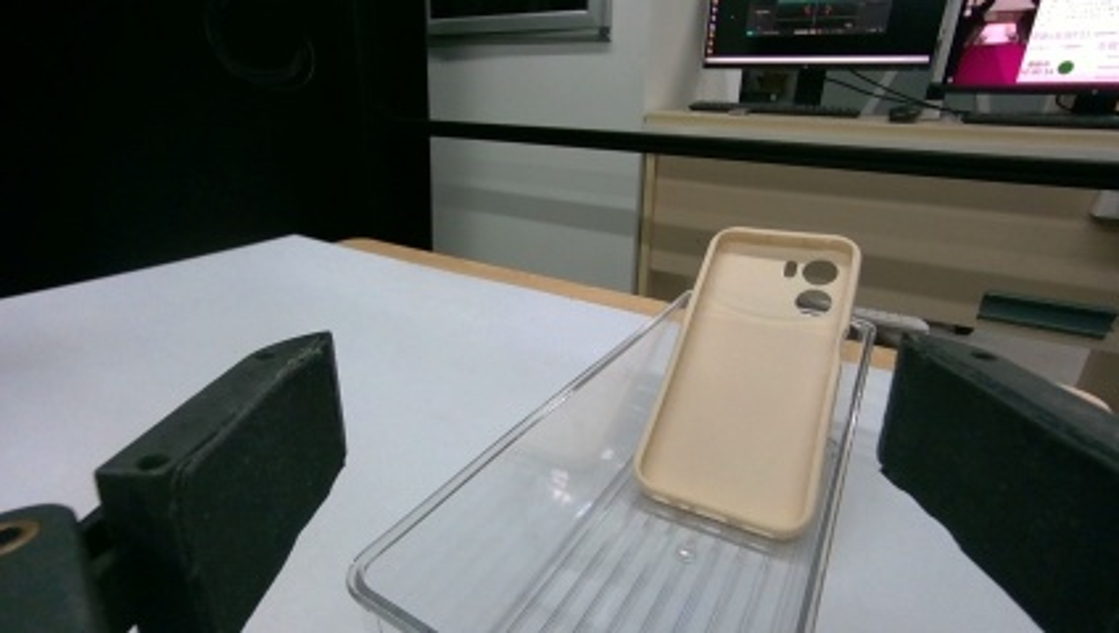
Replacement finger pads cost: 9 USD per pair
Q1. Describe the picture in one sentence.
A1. A beige phone case leans in a clear plastic tray on a white surface between two dark gripper fingers, with computer monitors on a desk in the background.

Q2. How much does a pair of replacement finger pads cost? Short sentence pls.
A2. A pair of replacement finger pads costs 9 USD.

Q3. Give your best guess for how wide the case near (748, 375) is. Give it in millimeters. Just the number.
A3. 76

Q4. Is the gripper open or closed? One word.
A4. Open

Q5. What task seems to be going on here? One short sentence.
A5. The gripper seems to be picking up a phone case from a clear tray or placing it there.

